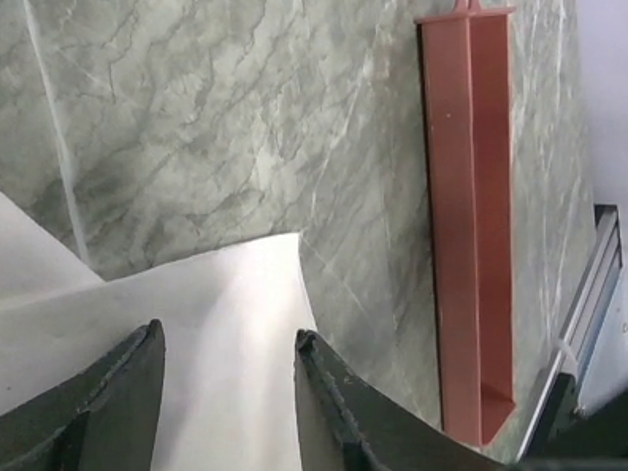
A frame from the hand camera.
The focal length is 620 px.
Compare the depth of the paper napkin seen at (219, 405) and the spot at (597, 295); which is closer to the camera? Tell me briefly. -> Closer: the paper napkin seen at (219, 405)
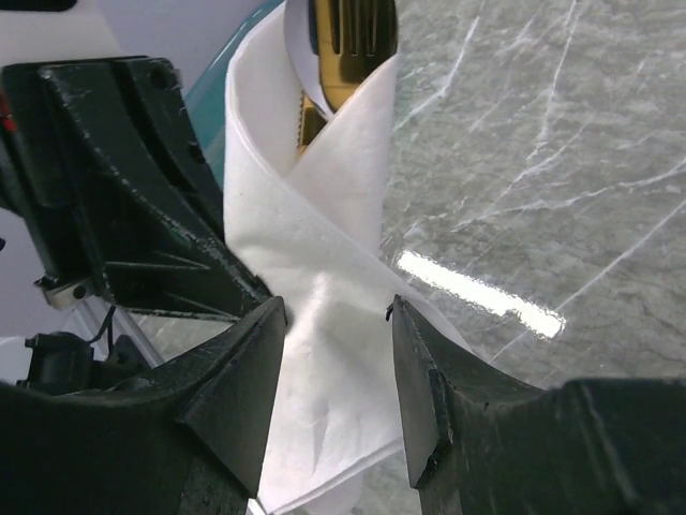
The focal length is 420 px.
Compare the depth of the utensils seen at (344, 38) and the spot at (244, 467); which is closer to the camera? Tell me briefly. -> Closer: the spot at (244, 467)
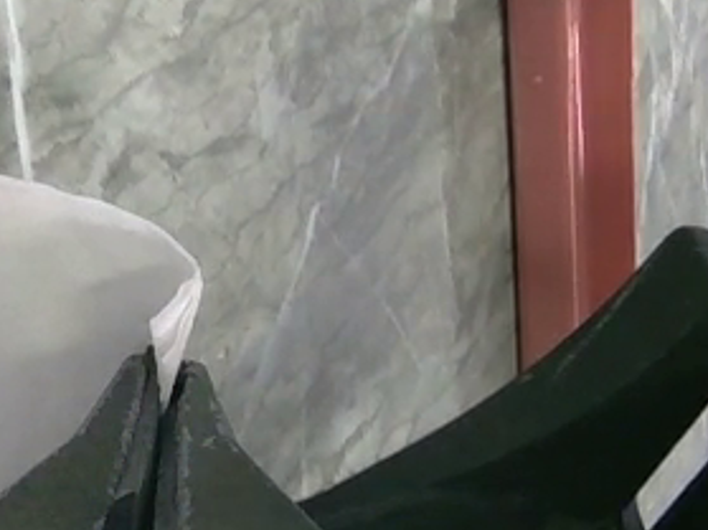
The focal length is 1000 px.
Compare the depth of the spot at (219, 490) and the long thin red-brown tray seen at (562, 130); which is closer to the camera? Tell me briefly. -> Closer: the spot at (219, 490)
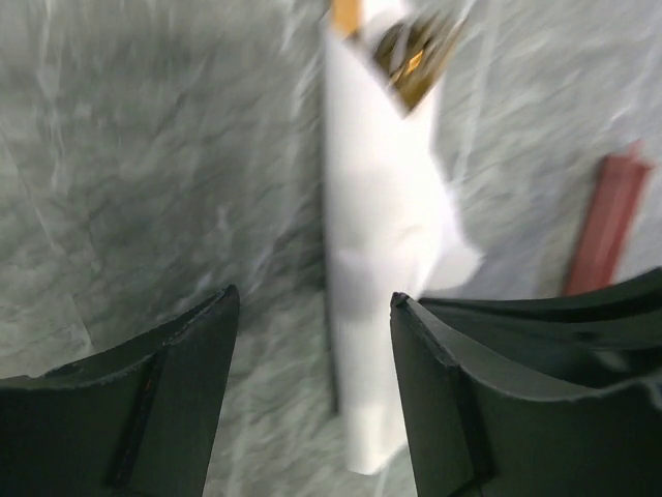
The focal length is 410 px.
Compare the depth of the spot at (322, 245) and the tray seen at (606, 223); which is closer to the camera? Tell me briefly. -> Closer: the spot at (322, 245)
